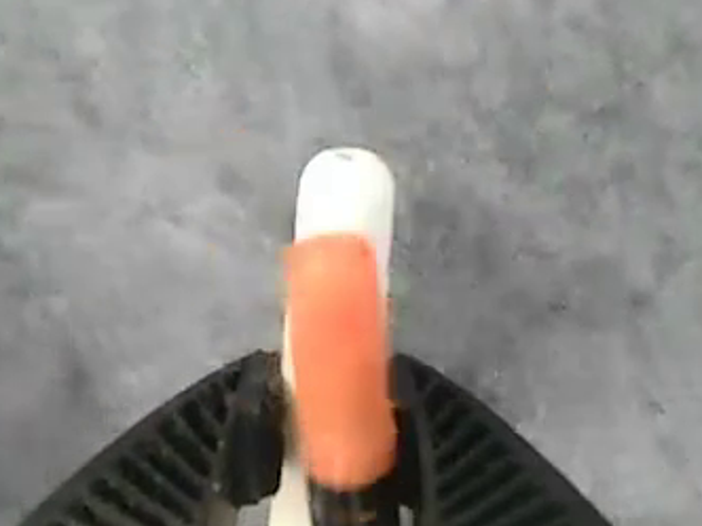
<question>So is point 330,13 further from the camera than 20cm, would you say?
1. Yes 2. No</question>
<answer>2.</answer>
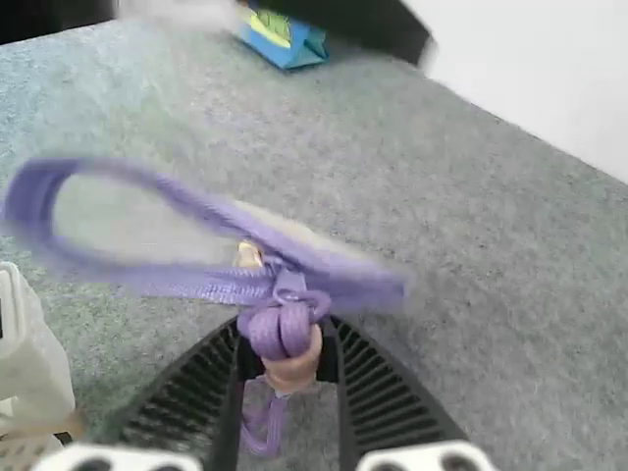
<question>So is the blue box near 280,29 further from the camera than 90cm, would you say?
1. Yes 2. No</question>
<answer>2.</answer>
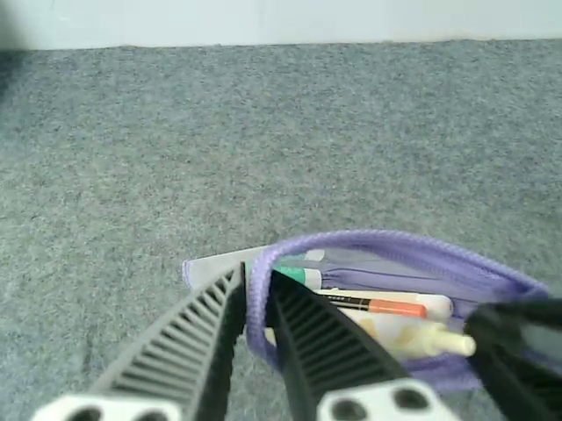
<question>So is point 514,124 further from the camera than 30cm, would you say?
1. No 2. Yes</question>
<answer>2.</answer>
